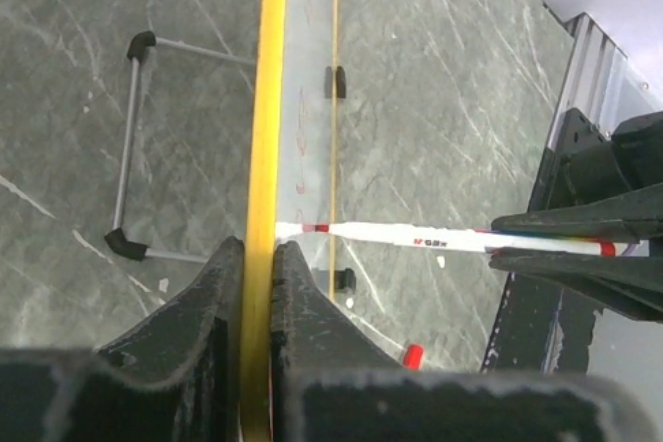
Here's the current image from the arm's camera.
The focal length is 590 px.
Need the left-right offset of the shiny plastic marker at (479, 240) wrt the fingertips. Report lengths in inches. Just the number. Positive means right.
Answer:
3.6
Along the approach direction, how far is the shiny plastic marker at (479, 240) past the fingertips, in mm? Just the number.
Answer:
65
